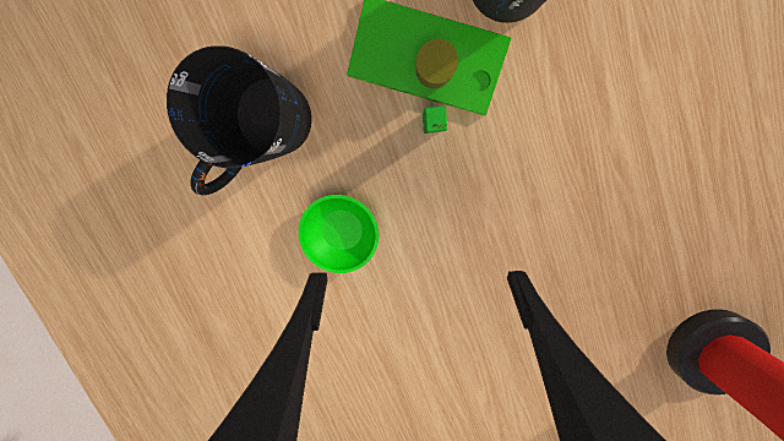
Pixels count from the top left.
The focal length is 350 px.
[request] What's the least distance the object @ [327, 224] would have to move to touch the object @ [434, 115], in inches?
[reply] 3
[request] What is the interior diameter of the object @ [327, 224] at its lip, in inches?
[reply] 3
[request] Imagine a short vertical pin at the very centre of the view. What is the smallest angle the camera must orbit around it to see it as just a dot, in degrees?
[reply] 13
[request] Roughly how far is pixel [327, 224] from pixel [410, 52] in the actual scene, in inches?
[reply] 7
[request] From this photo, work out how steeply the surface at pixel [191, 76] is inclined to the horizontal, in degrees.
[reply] 88
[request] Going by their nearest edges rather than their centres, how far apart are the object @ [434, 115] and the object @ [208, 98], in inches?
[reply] 4
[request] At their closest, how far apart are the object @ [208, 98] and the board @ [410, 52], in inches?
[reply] 2
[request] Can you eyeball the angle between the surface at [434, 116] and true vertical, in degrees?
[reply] 90
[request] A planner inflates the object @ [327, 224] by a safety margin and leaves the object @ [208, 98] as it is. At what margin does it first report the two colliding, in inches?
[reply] 2
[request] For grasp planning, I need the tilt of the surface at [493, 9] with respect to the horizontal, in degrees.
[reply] 90
